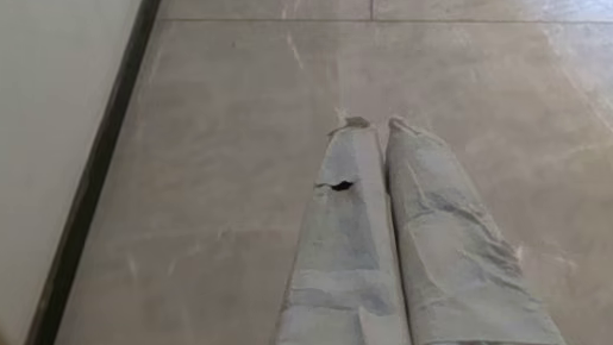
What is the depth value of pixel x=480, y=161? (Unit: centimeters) Approximately 106.0 centimetres.
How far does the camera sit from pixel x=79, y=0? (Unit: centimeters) Its depth is about 100.9 centimetres.
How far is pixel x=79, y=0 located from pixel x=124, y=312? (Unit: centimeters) Estimated: 40.4 centimetres.
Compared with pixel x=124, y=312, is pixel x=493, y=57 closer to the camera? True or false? False.
